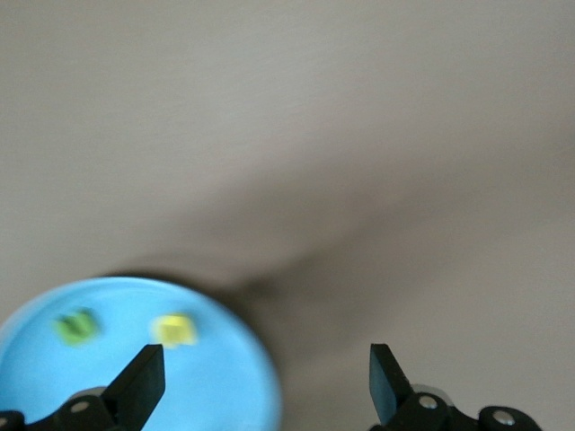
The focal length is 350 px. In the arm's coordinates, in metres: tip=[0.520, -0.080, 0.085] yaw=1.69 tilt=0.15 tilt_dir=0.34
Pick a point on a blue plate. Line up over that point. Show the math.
Blue plate: pixel (216, 386)
Where the gripper would land: (271, 273)
Gap right in the image ~ -0.046 m
Gap up in the image ~ -0.087 m
Image right, in the arm's axes = (cos(yaw), sin(yaw)) = (cos(1.69), sin(1.69)) = (-0.119, 0.993)
Image up, in the arm's axes = (-sin(yaw), cos(yaw)) = (-0.993, -0.119)
Move = gap right * image right + gap up * image up = -0.046 * (-0.119, 0.993) + (-0.087) * (-0.993, -0.119) = (0.092, -0.035) m
Goal = tip + move = (0.520, -0.080) + (0.092, -0.035) = (0.612, -0.115) m
Length of the move = sqrt(0.092**2 + (-0.035)**2) = 0.098 m
Lined up to begin with (within 0.02 m)? 0.098 >= 0.02, so no
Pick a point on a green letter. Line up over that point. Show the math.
Green letter: pixel (75, 326)
Where the gripper would land: (271, 273)
Gap right in the image ~ -0.142 m
Gap up in the image ~ -0.031 m
Image right, in the arm's axes = (cos(yaw), sin(yaw)) = (cos(1.69), sin(1.69)) = (-0.119, 0.993)
Image up, in the arm's axes = (-sin(yaw), cos(yaw)) = (-0.993, -0.119)
Move = gap right * image right + gap up * image up = -0.142 * (-0.119, 0.993) + (-0.031) * (-0.993, -0.119) = (0.048, -0.137) m
Goal = tip + move = (0.520, -0.080) + (0.048, -0.137) = (0.568, -0.217) m
Length of the move = sqrt(0.048**2 + (-0.137)**2) = 0.145 m
Lined up to begin with (within 0.02 m)? 0.145 >= 0.02, so no
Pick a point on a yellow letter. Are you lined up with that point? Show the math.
Yellow letter: pixel (173, 329)
Where the gripper would land: (271, 273)
Gap right in the image ~ -0.072 m
Gap up in the image ~ -0.037 m
Image right, in the arm's axes = (cos(yaw), sin(yaw)) = (cos(1.69), sin(1.69)) = (-0.119, 0.993)
Image up, in the arm's axes = (-sin(yaw), cos(yaw)) = (-0.993, -0.119)
Move = gap right * image right + gap up * image up = -0.072 * (-0.119, 0.993) + (-0.037) * (-0.993, -0.119) = (0.045, -0.067) m
Goal = tip + move = (0.520, -0.080) + (0.045, -0.067) = (0.565, -0.147) m
Length of the move = sqrt(0.045**2 + (-0.067)**2) = 0.081 m
Lined up (within 0.02 m)? 0.081 >= 0.02, so no
